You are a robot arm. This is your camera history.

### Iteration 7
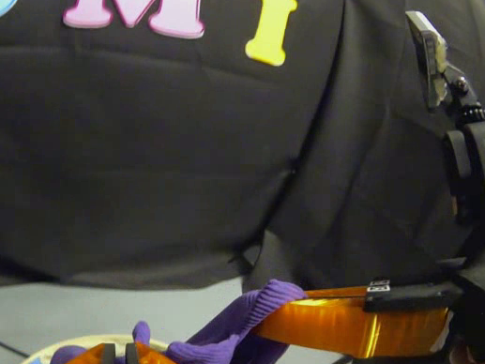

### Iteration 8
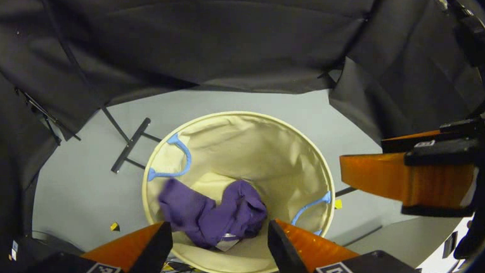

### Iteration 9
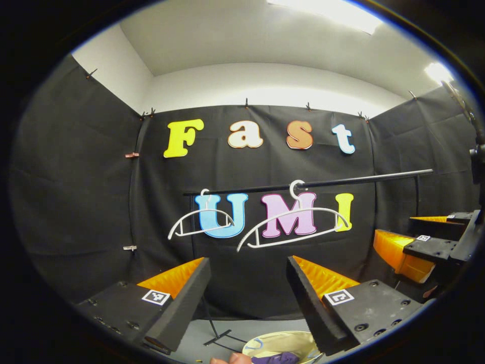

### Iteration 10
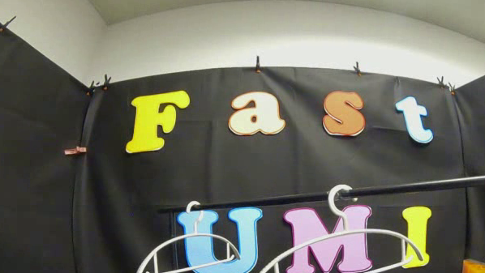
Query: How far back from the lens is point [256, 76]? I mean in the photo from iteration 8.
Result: 34.2 in
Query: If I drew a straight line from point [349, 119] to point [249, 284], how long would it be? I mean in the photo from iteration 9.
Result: 62.0 in
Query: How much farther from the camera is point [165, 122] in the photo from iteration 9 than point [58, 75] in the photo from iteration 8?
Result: 20.2 in
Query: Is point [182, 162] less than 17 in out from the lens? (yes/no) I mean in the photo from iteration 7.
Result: no
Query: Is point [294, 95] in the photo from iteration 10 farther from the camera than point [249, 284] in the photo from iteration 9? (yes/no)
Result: yes
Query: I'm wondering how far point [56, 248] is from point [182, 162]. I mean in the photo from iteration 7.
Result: 19.6 in
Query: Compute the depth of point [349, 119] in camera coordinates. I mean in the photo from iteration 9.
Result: 39.8 in
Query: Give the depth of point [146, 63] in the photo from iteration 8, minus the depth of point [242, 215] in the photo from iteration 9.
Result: -9.4 in
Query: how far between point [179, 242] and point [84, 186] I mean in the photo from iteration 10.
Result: 20.3 in
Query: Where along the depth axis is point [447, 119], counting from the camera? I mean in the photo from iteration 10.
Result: 39.9 in
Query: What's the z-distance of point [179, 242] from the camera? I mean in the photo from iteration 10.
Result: 34.6 in
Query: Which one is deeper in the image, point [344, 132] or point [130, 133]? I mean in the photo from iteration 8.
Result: point [344, 132]
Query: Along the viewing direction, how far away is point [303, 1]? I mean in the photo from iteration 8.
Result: 20.1 in
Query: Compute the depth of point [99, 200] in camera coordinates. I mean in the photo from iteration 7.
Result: 29.2 in
